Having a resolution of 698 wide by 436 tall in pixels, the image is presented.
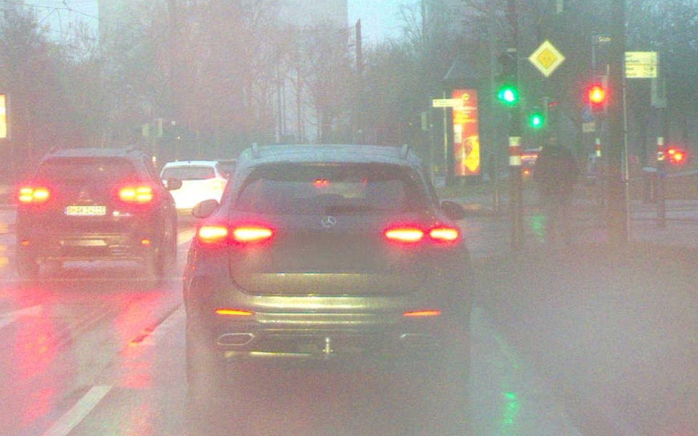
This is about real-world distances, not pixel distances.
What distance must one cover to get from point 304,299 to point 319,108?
1.16 m

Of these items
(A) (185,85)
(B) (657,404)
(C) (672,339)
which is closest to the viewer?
(B) (657,404)

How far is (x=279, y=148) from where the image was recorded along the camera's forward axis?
43.0 feet

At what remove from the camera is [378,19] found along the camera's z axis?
13002 millimetres

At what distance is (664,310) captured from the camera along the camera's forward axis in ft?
56.9

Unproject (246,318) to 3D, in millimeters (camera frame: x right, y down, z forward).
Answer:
(-617, 606, 13057)

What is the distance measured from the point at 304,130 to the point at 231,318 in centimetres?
121

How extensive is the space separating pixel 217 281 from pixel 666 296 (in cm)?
662

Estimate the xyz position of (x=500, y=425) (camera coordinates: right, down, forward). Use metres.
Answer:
(0.91, 1.24, 12.95)

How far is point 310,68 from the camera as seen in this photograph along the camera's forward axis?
43.1 ft

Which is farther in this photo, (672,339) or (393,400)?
(672,339)

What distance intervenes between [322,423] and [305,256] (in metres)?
1.01

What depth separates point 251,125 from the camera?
13118 mm

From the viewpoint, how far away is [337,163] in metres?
13.2

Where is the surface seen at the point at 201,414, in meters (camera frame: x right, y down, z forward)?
(-0.88, 1.17, 12.99)

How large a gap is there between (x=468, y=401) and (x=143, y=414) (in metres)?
1.97

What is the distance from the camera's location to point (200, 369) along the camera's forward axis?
42.4 feet

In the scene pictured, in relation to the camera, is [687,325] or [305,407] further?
[687,325]

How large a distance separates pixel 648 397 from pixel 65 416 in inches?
136

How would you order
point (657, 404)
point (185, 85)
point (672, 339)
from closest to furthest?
1. point (657, 404)
2. point (185, 85)
3. point (672, 339)

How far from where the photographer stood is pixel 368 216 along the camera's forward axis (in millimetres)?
13106

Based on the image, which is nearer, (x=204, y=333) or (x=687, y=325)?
(x=204, y=333)

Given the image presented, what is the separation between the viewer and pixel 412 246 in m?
13.1
